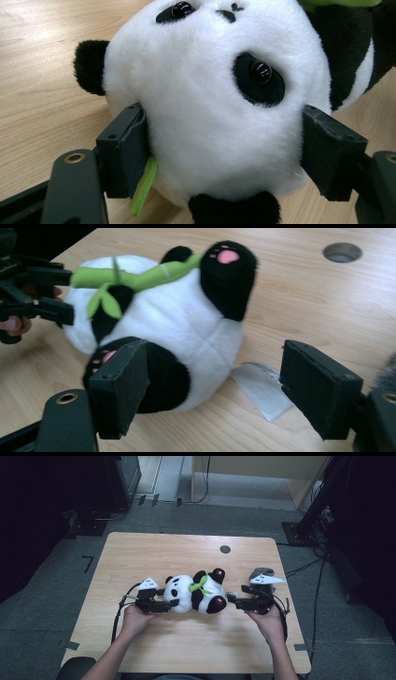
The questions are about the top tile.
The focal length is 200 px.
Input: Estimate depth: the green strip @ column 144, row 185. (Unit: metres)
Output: 0.088 m
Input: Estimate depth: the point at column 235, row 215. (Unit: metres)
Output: 0.075 m
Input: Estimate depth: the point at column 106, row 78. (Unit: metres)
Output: 0.109 m
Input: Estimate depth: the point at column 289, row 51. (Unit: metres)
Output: 0.082 m
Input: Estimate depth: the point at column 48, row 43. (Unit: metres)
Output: 0.178 m
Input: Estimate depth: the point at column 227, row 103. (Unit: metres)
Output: 0.076 m
